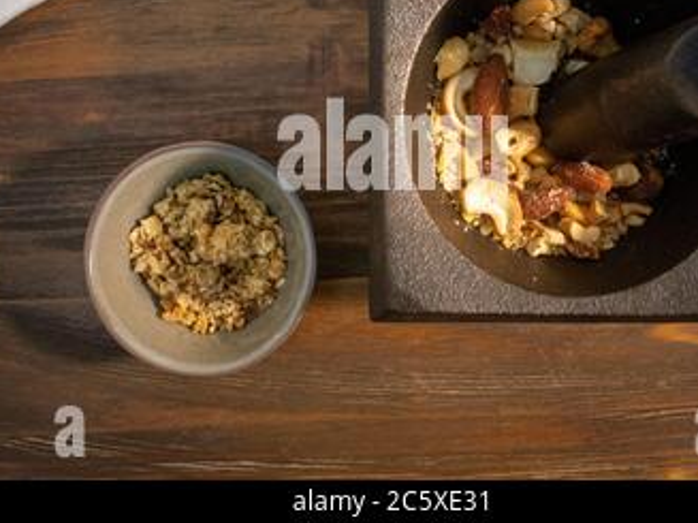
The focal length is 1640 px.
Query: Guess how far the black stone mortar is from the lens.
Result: Approximately 52.1 cm.
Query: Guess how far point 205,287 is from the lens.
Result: Approximately 56.4 cm.
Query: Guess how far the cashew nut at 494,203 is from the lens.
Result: Approximately 52.4 cm.
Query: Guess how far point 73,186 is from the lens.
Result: Approximately 59.1 cm.
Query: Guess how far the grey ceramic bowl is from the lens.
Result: Approximately 56.4 cm.
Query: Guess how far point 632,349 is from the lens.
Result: Approximately 58.6 cm.
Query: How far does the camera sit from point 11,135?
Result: Approximately 59.5 cm.
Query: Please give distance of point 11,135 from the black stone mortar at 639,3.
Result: Approximately 23.2 cm.
